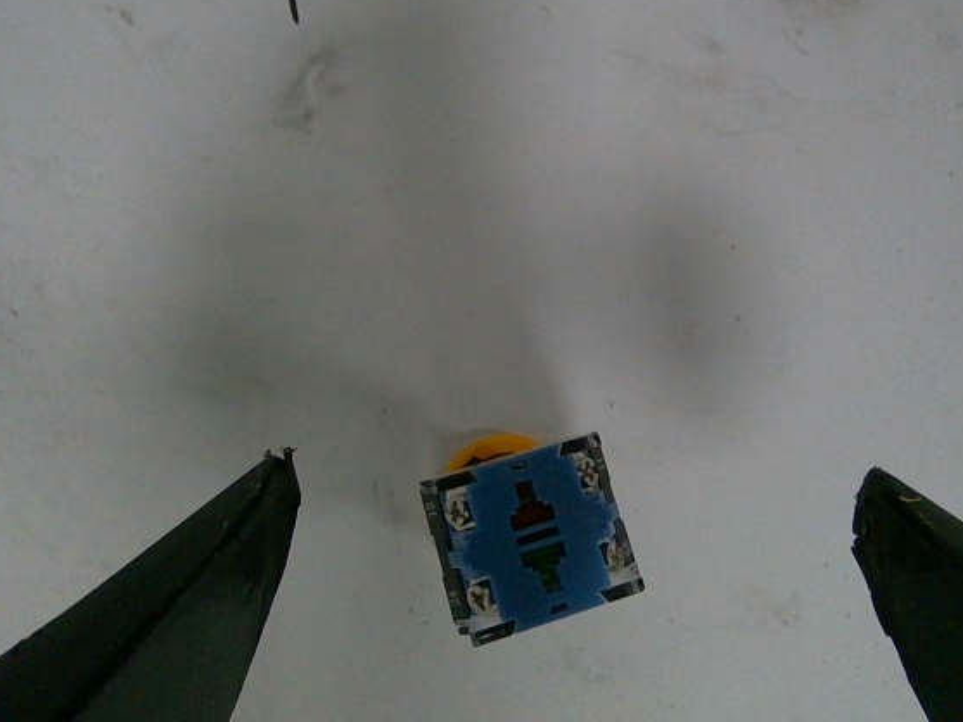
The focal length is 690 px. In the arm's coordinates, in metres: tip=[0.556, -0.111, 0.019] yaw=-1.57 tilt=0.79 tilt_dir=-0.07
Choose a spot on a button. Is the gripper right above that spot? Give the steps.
Button: at (533, 536)
Going straight down, the gripper lands at: (544, 468)
Offset right in the picture: about -0.002 m
Offset up in the picture: about -0.011 m
Picture right, in the arm's axes = (cos(yaw), sin(yaw)) = (cos(-1.57), sin(-1.57)) = (0.001, -1.000)
Picture up, in the arm's axes = (-sin(yaw), cos(yaw)) = (1.000, 0.001)
Move = offset right * picture right + offset up * picture up = -0.002 * (0.001, -1.000) + (-0.011) * (1.000, 0.001) = (-0.011, 0.002) m
Goal = tip + move = (0.556, -0.111) + (-0.011, 0.002) = (0.545, -0.109) m
Length of the move = sqrt((-0.011)^2 + 0.002^2) = 0.011 m
Lined up (within 0.02 m)? 0.011 < 0.02, so yes
